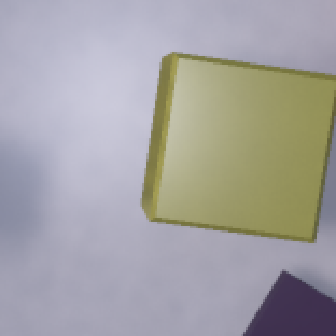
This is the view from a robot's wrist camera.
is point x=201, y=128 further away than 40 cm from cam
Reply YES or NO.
NO
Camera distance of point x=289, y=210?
22 cm
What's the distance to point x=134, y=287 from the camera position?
26 cm
